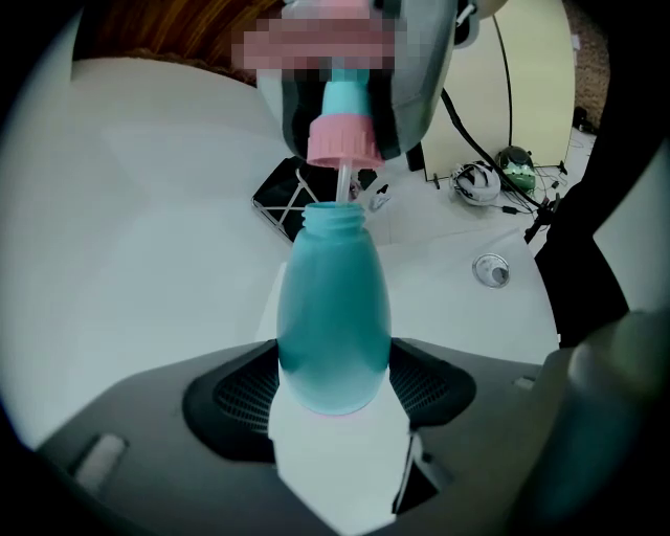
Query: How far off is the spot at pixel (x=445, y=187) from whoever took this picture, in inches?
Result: 50.3 in
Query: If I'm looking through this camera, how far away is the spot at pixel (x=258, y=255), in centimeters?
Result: 117.6 cm
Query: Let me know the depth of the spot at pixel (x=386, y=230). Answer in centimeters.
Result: 136.6 cm
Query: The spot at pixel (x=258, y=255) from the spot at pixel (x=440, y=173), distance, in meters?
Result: 1.864 m
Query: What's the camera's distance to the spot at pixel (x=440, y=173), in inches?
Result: 50.8 in
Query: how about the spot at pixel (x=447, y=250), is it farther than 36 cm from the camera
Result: no
